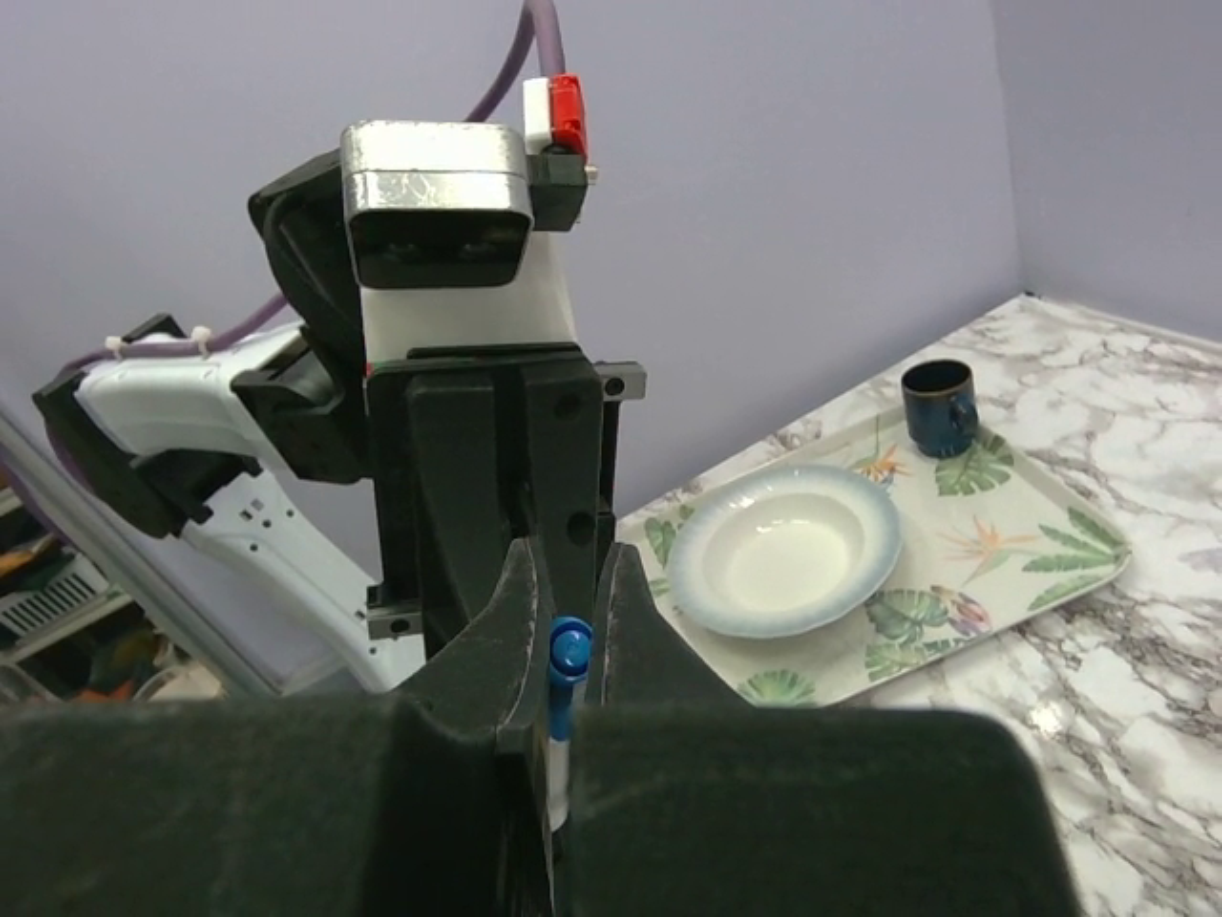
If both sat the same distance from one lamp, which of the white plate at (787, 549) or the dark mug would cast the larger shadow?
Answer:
the white plate
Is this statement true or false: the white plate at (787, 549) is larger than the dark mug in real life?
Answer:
true
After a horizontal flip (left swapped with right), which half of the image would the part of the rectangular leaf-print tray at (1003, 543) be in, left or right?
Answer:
left
